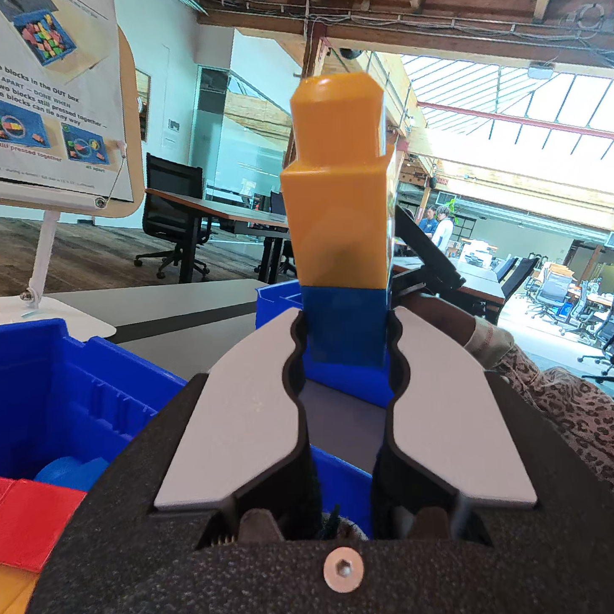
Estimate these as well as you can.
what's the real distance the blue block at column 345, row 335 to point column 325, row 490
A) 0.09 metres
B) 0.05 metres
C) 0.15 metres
A
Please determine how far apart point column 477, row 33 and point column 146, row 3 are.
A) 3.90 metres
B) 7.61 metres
A
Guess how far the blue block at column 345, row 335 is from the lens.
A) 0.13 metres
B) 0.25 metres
A
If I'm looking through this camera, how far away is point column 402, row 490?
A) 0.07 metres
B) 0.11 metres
A
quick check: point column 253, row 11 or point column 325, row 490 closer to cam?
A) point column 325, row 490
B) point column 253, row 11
A
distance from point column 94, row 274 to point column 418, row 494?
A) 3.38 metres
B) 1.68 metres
A
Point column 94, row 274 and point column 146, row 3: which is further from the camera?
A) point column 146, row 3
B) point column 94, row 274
A
